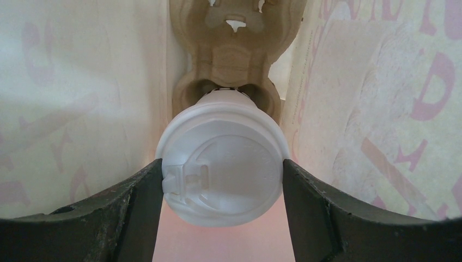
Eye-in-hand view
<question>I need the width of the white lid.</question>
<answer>7.8 centimetres</answer>
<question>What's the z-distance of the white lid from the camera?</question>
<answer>13.0 centimetres</answer>
